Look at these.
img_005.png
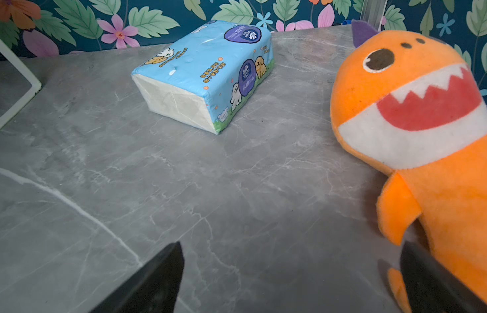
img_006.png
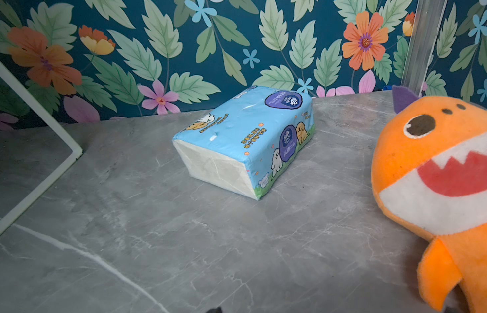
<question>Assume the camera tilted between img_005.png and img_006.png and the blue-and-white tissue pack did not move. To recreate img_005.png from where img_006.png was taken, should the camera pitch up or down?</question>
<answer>down</answer>
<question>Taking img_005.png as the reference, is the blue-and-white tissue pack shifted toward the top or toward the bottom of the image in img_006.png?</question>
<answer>toward the bottom</answer>
